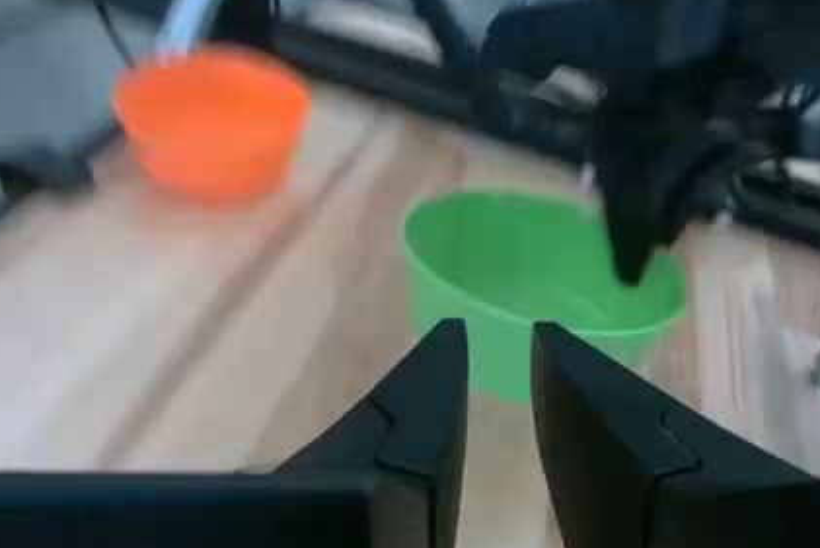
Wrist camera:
fingertips to the orange bowl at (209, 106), forward component along the gripper's pointing direction only? Answer in inches. No need to be exact.
Around 13 inches
is the orange bowl more right than the gripper fingers
Nope
